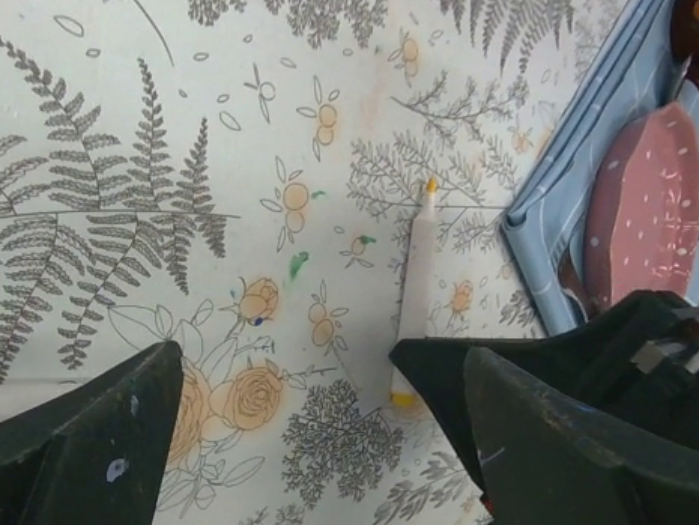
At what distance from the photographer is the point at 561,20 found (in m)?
0.37

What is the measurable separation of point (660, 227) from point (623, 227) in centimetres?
8.5

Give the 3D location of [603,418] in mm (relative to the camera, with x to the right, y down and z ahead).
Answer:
(42, 26, 98)

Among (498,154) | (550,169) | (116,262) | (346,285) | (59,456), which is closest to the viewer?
(59,456)

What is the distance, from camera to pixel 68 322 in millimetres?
178

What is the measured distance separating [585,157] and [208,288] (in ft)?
0.97

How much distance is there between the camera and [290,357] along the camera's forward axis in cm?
24.6

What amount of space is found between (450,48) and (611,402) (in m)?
0.18

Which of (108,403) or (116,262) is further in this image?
(116,262)

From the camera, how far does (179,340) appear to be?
0.21m

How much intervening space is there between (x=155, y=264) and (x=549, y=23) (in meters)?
0.29

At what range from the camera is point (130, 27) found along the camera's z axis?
183mm

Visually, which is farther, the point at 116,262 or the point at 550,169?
the point at 550,169

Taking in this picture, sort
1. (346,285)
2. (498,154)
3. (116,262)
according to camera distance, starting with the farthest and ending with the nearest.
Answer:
(498,154)
(346,285)
(116,262)

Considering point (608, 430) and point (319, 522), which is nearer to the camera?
point (608, 430)

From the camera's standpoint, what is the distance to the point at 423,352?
0.28m

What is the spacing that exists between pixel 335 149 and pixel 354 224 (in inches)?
1.34

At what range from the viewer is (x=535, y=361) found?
0.23 metres

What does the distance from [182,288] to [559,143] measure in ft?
0.88

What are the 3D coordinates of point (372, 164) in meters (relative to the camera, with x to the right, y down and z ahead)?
(0.010, -0.043, 0.267)

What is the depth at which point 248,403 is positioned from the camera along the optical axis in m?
0.23

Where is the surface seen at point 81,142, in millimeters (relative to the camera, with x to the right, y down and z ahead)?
(-81, -36, 176)

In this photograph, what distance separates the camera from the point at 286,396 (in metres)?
0.25
